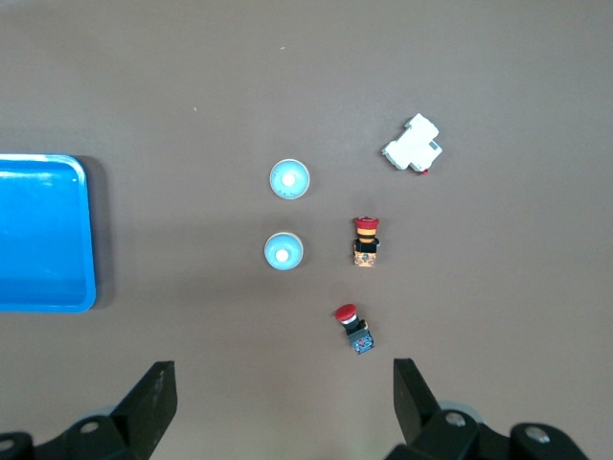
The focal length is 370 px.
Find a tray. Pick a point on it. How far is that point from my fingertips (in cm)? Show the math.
Where the fingertips would meet: at (284, 366), depth ≈ 16.4 cm
Tray: at (45, 230), depth ≈ 62.5 cm
Forward = object depth - fingertip depth = 62.5 - 16.4 = 46.1 cm
Right of the fingertips ≈ -43.8 cm
Down from the fingertips ≈ -6.2 cm
Total distance = sqrt(forward^2 + right^2 + down^2) = sqrt(46.1^2 + (-43.8)^2 + (-6.2)^2) = 63.9 cm
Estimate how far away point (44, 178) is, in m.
0.61
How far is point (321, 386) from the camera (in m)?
0.66
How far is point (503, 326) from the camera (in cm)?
62.5
